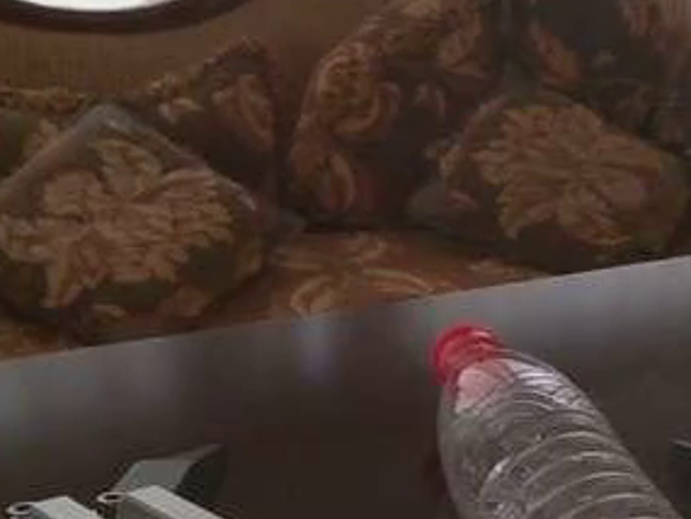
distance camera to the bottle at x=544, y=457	0.3 m.
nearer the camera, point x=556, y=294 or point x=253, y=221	Point x=556, y=294.
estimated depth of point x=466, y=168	1.4 m.
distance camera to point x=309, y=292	1.3 m.
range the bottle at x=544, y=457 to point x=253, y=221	1.0 m.
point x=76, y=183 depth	1.3 m.
